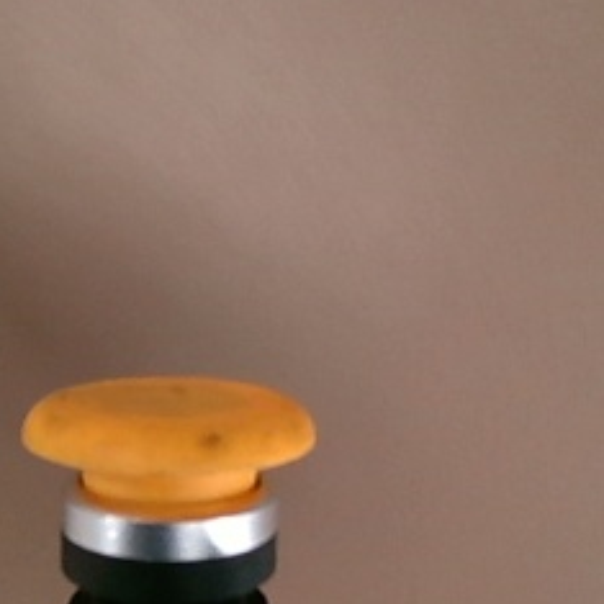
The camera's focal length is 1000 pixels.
Question: Can u tell how long the orange-yellow button located at (163, 443) is
Measure in cm. Digits only.
Answer: 4.1

